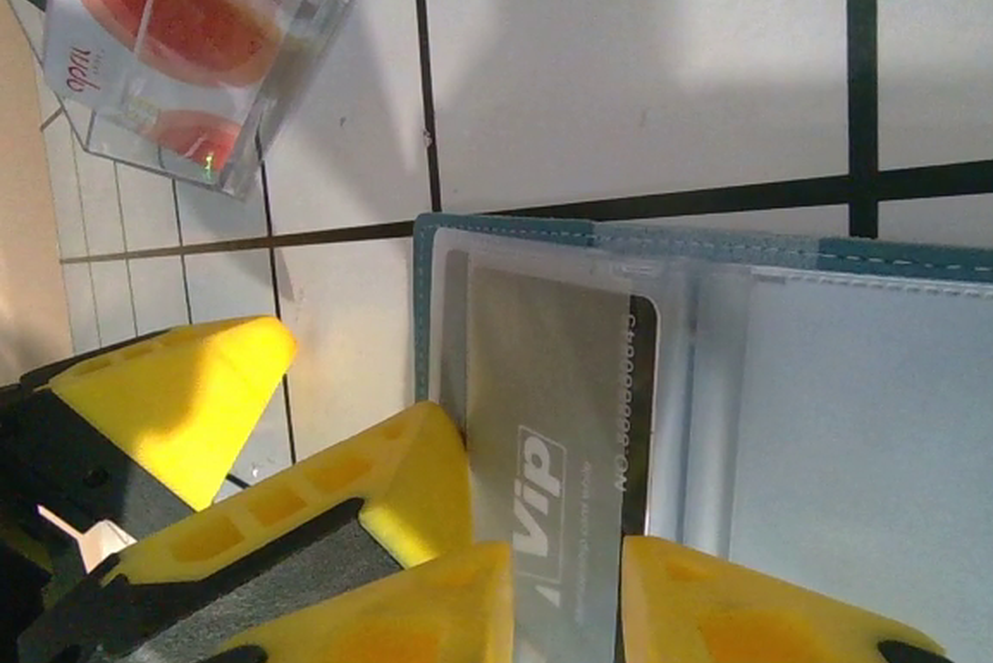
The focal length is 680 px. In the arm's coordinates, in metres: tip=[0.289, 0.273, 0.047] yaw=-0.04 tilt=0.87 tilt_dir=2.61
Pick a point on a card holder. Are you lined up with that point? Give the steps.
Card holder: at (895, 421)
Where the gripper would land, going straight down: (666, 528)
Gap right in the image ≈ 0.032 m
Gap up in the image ≈ 0.021 m
Image right, in the arm's axes = (cos(yaw), sin(yaw)) = (cos(-0.04), sin(-0.04)) = (0.999, -0.040)
Image up, in the arm's axes = (-sin(yaw), cos(yaw)) = (0.040, 0.999)
Move = gap right * image right + gap up * image up = 0.032 * (0.999, -0.040) + 0.021 * (0.040, 0.999) = (0.033, 0.020) m
New position = tip + move = (0.289, 0.273) + (0.033, 0.020) = (0.322, 0.293) m
Distance to move = sqrt(0.033^2 + 0.020^2) = 0.039 m
Lined up (within 0.02 m)? 0.039 >= 0.02, so no
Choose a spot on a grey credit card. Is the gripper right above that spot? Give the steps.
Grey credit card: at (551, 403)
Where the gripper would land, going straight down: (666, 528)
Gap right in the image ≈ -0.023 m
Gap up in the image ≈ 0.018 m
Image right, in the arm's axes = (cos(yaw), sin(yaw)) = (cos(-0.04), sin(-0.04)) = (0.999, -0.040)
Image up, in the arm's axes = (-sin(yaw), cos(yaw)) = (0.040, 0.999)
Move = gap right * image right + gap up * image up = -0.023 * (0.999, -0.040) + 0.018 * (0.040, 0.999) = (-0.022, 0.019) m
New position = tip + move = (0.289, 0.273) + (-0.022, 0.019) = (0.267, 0.292) m
Distance to move = sqrt((-0.022)^2 + 0.019^2) = 0.029 m
Lined up (within 0.02 m)? 0.029 >= 0.02, so no
